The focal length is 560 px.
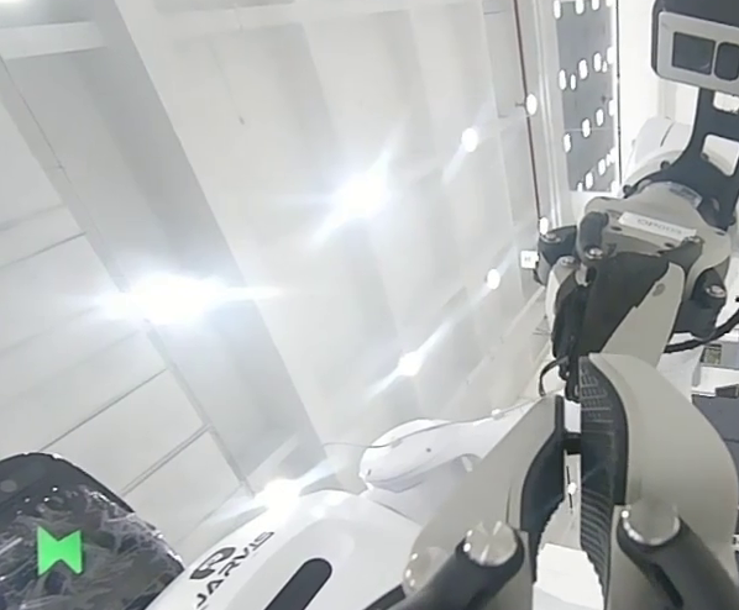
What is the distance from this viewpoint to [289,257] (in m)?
4.856

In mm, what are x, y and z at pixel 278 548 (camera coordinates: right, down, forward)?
(-70, 202, 481)

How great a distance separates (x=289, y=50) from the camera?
15.859 feet

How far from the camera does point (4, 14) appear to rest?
3.662 m

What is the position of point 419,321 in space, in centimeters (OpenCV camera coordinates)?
(59.4, 20.0, 633.1)

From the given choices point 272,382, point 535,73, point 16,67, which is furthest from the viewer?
point 535,73

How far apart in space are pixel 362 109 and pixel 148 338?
8.478ft

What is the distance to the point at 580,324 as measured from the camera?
237mm

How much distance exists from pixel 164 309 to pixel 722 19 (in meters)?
4.258

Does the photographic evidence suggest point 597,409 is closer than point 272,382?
Yes

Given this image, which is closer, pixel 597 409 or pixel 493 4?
pixel 597 409

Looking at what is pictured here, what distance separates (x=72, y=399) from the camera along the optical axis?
388.2 centimetres

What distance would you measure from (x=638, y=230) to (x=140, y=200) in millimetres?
4311

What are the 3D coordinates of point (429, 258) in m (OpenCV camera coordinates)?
(0.707, -0.490, 6.347)

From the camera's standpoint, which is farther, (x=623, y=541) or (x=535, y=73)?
(x=535, y=73)

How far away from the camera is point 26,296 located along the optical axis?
12.254 ft

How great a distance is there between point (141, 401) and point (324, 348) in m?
1.514

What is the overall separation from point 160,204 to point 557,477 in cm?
443.4

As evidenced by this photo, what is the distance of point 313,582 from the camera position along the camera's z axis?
0.456 meters

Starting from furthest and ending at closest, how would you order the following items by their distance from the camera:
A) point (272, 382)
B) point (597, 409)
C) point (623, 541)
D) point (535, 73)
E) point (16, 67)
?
point (535, 73), point (272, 382), point (16, 67), point (597, 409), point (623, 541)

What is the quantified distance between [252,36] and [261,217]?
3.906 feet

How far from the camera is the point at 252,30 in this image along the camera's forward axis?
15.009 feet

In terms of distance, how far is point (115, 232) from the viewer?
13.584ft
